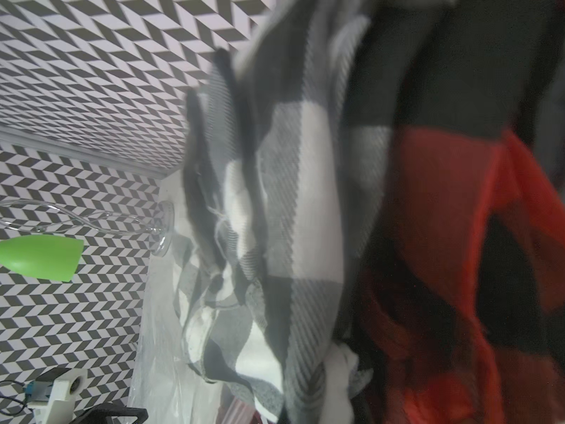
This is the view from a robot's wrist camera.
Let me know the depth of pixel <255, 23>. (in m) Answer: It's about 0.254 metres away.
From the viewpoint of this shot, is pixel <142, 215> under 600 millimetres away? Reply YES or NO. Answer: NO
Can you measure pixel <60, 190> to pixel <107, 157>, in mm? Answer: That's roughly 136 millimetres.
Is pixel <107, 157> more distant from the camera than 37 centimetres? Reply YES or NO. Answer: YES
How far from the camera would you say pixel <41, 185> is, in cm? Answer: Estimated at 65.2 centimetres.
